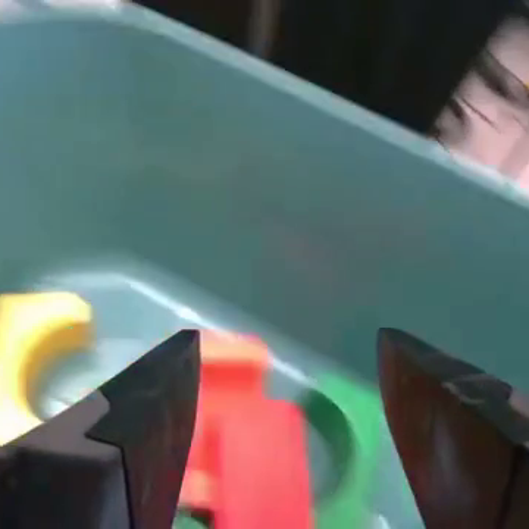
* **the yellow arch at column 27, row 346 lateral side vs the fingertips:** left
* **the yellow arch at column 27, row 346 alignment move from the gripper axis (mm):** 91 left / 35 down
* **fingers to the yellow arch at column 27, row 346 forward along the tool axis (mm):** 61
